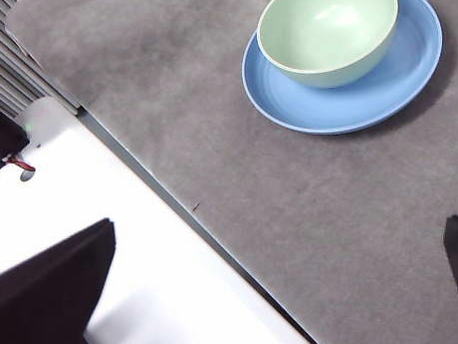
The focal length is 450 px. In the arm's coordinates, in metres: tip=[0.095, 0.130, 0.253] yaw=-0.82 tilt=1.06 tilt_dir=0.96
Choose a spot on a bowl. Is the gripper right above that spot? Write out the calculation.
Bowl: at (329, 26)
Going straight down, the gripper lands: below the image
Offset right in the image: about -0.019 m
Offset up in the image: about 0.321 m
Image right, in the arm's axes = (cos(yaw), sin(yaw)) = (cos(-0.82), sin(-0.82)) = (0.682, -0.731)
Image up, in the arm's axes = (-sin(yaw), cos(yaw)) = (0.731, 0.682)
Move = offset right * image right + offset up * image up = -0.019 * (0.682, -0.731) + 0.321 * (0.731, 0.682) = (0.222, 0.233) m
New position = tip + move = (0.095, 0.130) + (0.222, 0.233) = (0.317, 0.363) m
Distance to move = sqrt(0.222^2 + 0.233^2) = 0.322 m
Lined up (within 0.02 m)? 0.322 >= 0.02, so no
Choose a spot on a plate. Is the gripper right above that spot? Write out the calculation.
Plate: at (392, 89)
Going straight down, the gripper lands: below the image
Offset right in the image: about 0.032 m
Offset up in the image: about 0.231 m
Image right, in the arm's axes = (cos(yaw), sin(yaw)) = (cos(-0.82), sin(-0.82)) = (0.682, -0.731)
Image up, in the arm's axes = (-sin(yaw), cos(yaw)) = (0.731, 0.682)
Move = offset right * image right + offset up * image up = 0.032 * (0.682, -0.731) + 0.231 * (0.731, 0.682) = (0.191, 0.134) m
New position = tip + move = (0.095, 0.130) + (0.191, 0.134) = (0.286, 0.264) m
Distance to move = sqrt(0.191^2 + 0.134^2) = 0.233 m
Lined up (within 0.02 m)? 0.233 >= 0.02, so no
